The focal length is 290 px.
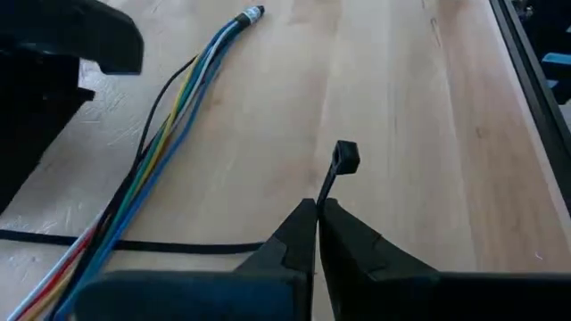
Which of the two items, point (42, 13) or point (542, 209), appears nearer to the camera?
point (42, 13)

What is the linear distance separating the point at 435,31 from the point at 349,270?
25.6 cm

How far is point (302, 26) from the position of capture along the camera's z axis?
0.834 ft

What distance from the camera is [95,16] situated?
0.330ft

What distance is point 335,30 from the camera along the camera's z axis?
9.83 inches

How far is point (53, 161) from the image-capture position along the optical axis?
172 millimetres

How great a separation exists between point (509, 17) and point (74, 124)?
0.368 metres

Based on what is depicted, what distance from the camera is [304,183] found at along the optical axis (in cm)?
16.5

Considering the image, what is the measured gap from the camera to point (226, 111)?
19.5 centimetres

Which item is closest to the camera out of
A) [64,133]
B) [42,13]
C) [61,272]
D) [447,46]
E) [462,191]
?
[42,13]

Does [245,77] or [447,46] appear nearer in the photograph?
[245,77]

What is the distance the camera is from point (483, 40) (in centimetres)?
24.2

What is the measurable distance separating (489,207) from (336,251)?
0.124 m

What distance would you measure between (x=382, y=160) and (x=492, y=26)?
0.631 ft

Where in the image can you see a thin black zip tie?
(339, 160)

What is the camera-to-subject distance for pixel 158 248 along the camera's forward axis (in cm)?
14.3

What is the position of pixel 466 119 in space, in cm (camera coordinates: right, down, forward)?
(11.9, -2.9, 19.1)

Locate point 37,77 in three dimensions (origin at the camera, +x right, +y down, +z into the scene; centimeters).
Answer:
(-10.3, -3.5, 11.8)
